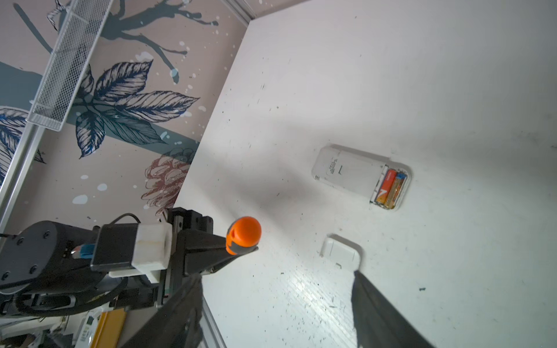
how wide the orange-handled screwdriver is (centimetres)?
2.6 cm.
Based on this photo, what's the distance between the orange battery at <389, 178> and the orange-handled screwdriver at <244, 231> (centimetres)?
19.7 cm.
